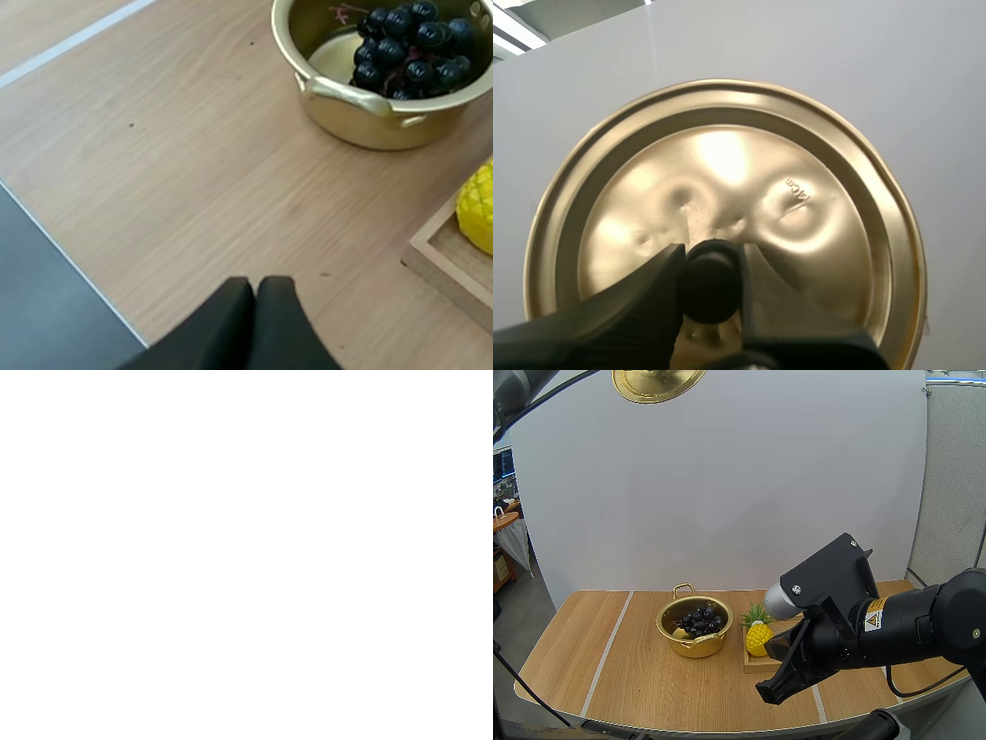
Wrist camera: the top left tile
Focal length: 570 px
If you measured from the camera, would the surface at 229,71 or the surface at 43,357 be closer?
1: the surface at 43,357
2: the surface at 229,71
2
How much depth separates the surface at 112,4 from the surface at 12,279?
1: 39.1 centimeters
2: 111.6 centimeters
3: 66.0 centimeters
3
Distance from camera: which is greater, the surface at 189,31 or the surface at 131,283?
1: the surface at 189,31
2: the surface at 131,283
1
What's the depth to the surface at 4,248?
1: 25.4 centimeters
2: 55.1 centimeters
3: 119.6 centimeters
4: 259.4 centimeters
3
